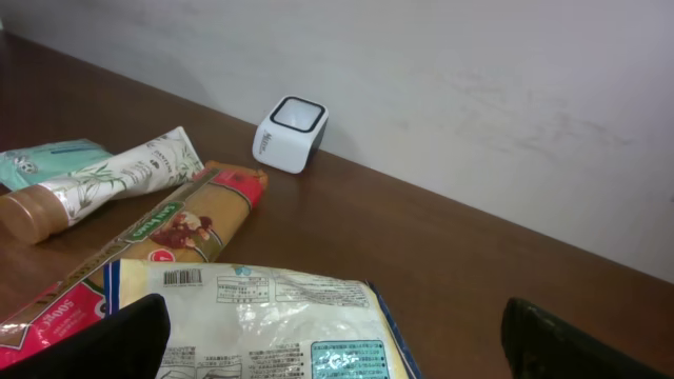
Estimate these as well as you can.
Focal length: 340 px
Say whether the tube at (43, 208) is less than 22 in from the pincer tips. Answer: Yes.
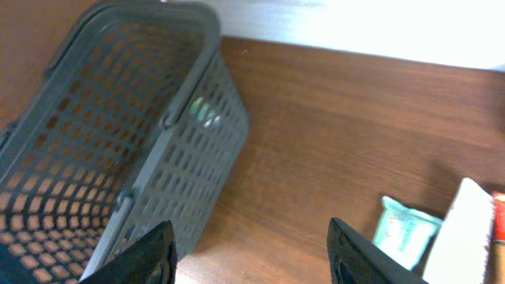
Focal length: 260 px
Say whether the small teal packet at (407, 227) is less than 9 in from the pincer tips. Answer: No.
